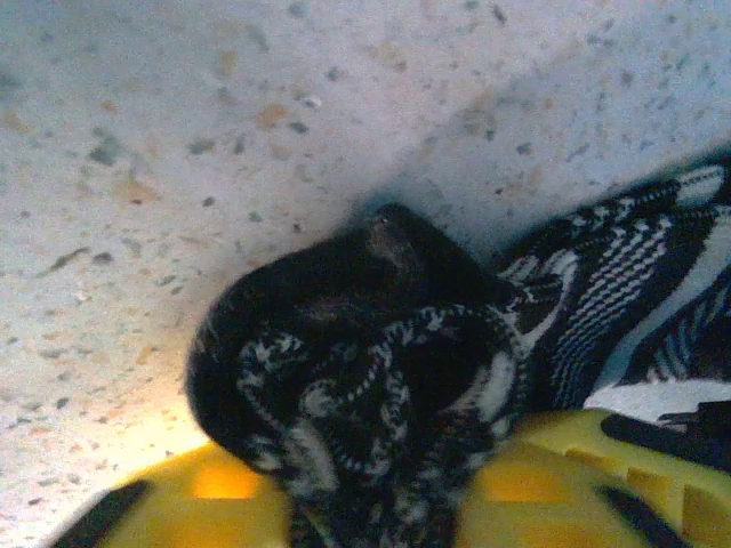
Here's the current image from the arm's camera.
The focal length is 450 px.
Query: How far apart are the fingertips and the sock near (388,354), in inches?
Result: 1.4 in in a straight line.
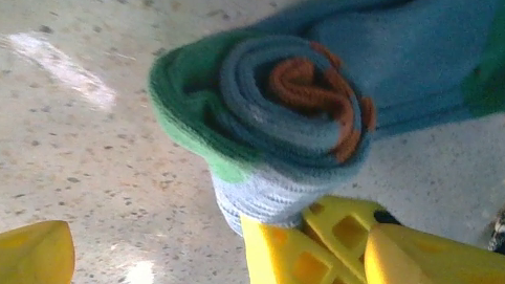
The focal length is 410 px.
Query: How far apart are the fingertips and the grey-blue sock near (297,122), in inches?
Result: 1.4 in in a straight line.
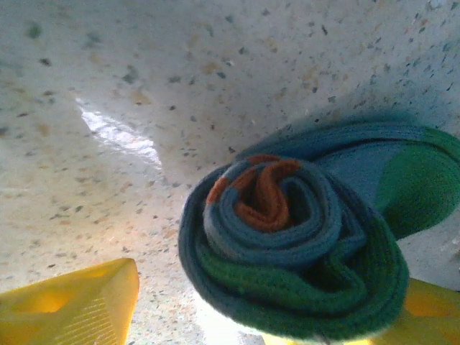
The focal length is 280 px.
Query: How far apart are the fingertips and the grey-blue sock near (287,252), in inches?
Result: 1.2 in in a straight line.
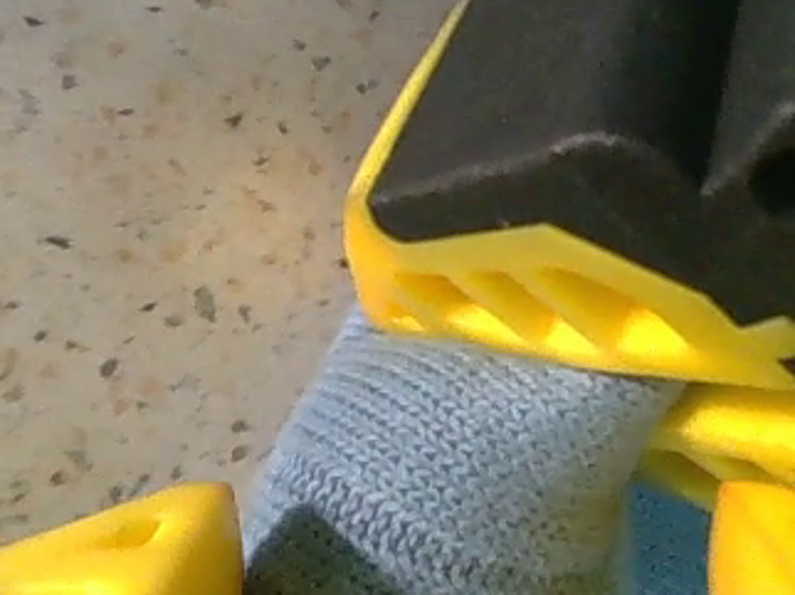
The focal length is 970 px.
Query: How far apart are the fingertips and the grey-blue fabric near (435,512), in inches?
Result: 0.2 in in a straight line.
